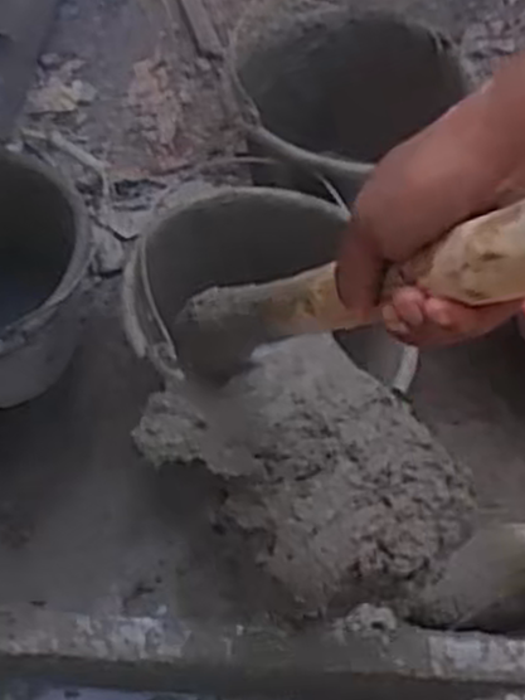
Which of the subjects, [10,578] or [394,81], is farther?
[394,81]

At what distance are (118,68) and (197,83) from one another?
11.5 cm

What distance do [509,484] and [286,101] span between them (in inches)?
20.27

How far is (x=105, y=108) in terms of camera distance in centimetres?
140.3

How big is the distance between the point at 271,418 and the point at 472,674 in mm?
339

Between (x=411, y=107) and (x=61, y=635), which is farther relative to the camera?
(x=411, y=107)

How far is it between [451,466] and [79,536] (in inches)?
19.86

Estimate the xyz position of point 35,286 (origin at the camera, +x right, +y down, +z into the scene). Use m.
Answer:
(-0.273, -0.077, 1.208)

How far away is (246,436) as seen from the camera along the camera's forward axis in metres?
0.767

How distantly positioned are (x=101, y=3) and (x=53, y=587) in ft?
2.811

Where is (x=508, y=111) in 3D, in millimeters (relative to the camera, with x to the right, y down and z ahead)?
(95, -93, 409)

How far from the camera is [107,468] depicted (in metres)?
1.165

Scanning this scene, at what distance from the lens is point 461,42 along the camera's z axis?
1.485 metres

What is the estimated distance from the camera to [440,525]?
2.512ft

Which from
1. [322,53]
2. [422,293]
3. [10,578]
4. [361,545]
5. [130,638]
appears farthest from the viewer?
[322,53]

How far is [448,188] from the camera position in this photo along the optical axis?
426 mm

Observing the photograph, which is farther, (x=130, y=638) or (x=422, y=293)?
(x=130, y=638)

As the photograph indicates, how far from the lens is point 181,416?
767mm

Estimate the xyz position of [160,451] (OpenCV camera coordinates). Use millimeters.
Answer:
(-77, 77, 756)

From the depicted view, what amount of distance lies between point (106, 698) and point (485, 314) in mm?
733

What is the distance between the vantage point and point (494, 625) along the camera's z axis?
106.3cm

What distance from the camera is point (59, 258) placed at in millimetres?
1193

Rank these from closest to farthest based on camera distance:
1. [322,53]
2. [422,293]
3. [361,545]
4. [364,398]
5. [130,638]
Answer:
[422,293] → [361,545] → [364,398] → [130,638] → [322,53]
